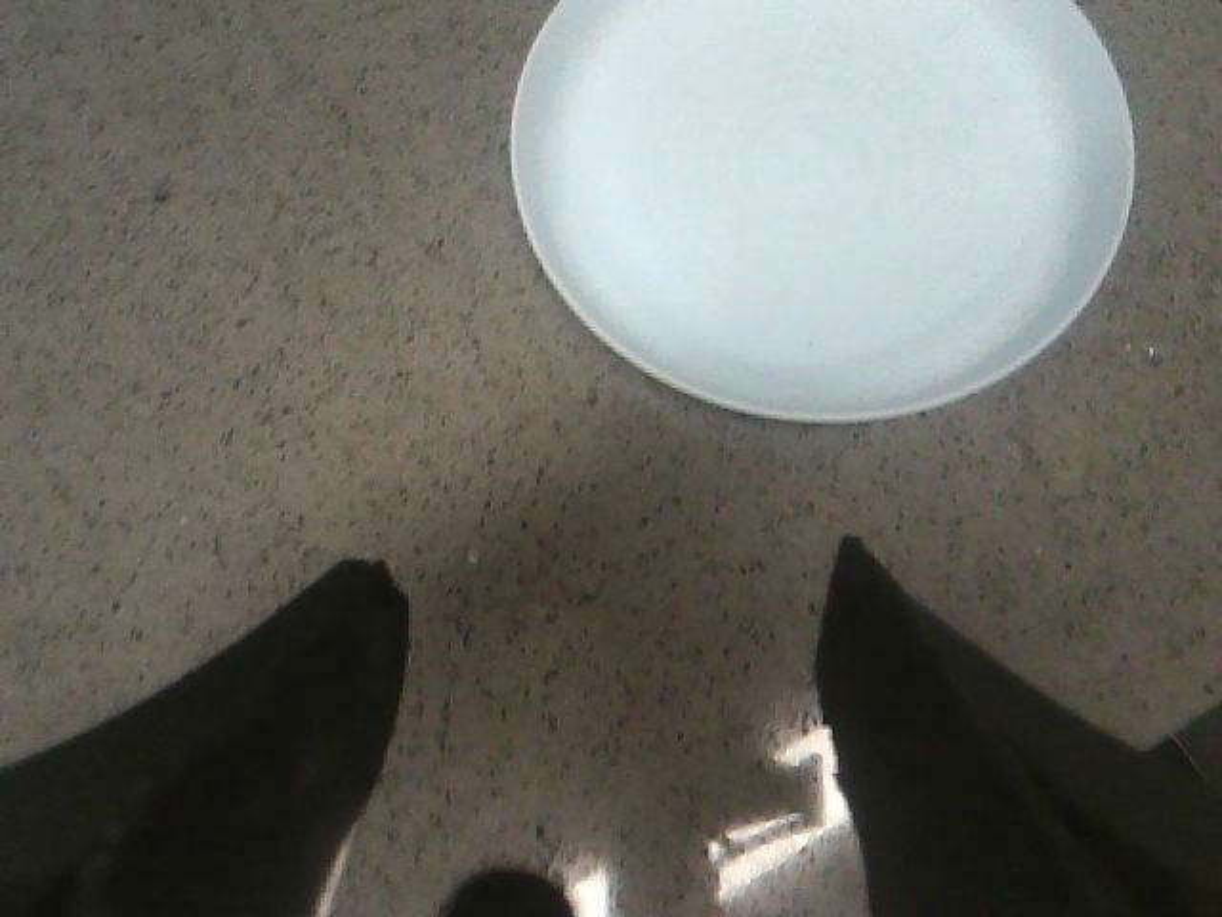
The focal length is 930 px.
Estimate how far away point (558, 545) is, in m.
0.271
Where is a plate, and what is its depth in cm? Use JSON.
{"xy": [829, 211], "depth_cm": 29.2}
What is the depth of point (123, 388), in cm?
29.0
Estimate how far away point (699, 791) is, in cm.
25.1
